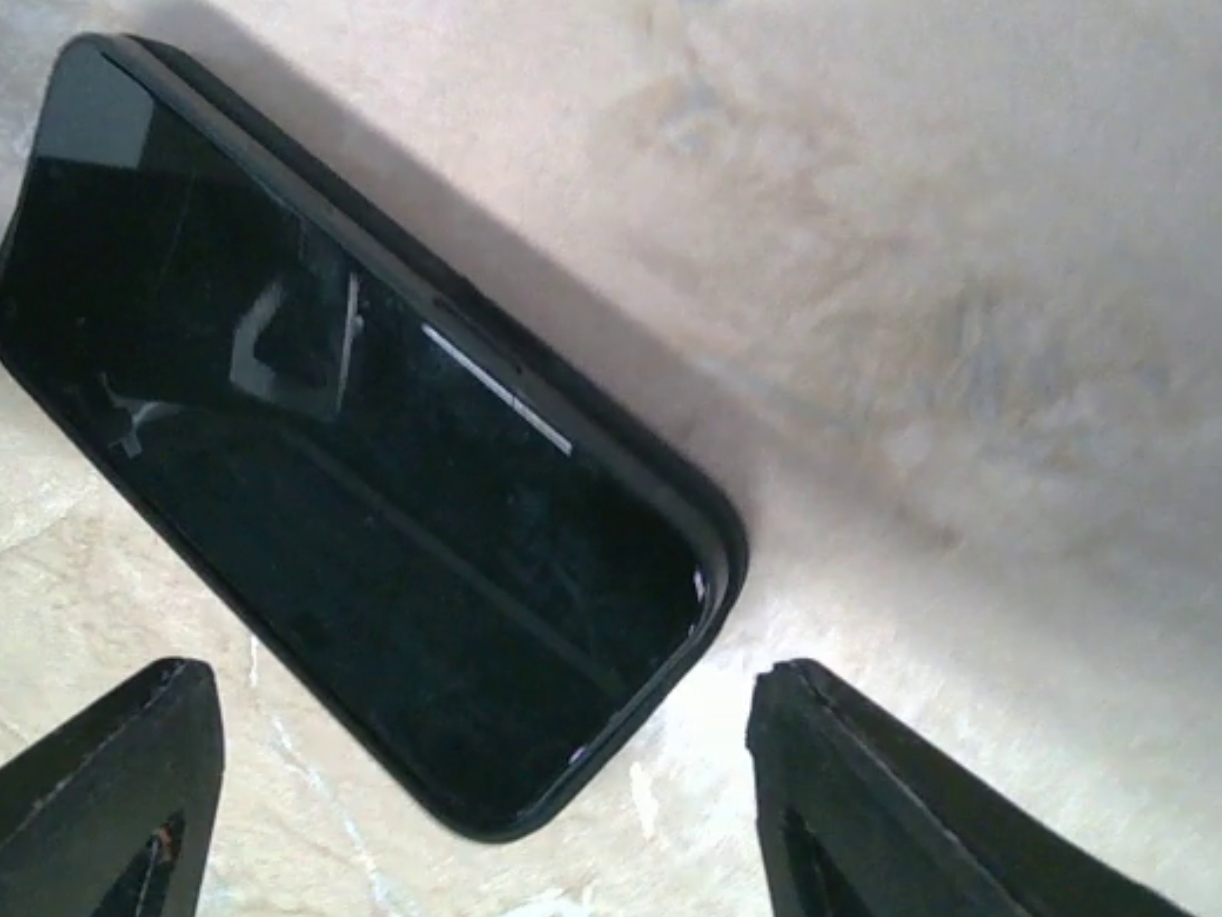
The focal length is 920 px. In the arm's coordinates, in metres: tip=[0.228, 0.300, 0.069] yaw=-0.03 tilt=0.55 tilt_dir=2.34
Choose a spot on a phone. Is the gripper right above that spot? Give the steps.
Phone: pixel (435, 518)
Where the gripper would land: (610, 594)
Error right in the image ≈ -0.028 m
Error up in the image ≈ 0.008 m
Image right, in the arm's axes = (cos(yaw), sin(yaw)) = (cos(-0.03), sin(-0.03)) = (1.000, -0.030)
Image up, in the arm's axes = (-sin(yaw), cos(yaw)) = (0.030, 1.000)
Move = error right · image right + error up · image up = -0.028 · (1.000, -0.030) + 0.008 · (0.030, 1.000) = (-0.028, 0.009) m
Target = tip + move = (0.228, 0.300) + (-0.028, 0.009) = (0.200, 0.309) m
Length of the move = √((-0.028)² + 0.009²) = 0.029 m
Lined up (within 0.02 m)? 0.029 ≥ 0.02, so no
